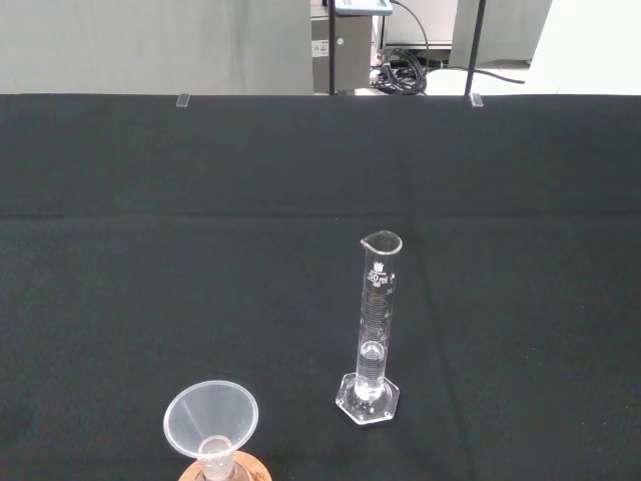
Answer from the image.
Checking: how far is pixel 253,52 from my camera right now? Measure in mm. 1909 mm.
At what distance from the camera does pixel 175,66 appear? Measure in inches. 75.9 in.
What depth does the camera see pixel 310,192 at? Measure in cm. 84.5 cm.
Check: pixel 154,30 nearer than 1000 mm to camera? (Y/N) N.
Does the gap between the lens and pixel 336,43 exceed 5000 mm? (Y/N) N.
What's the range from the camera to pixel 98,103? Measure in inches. 40.1 in.
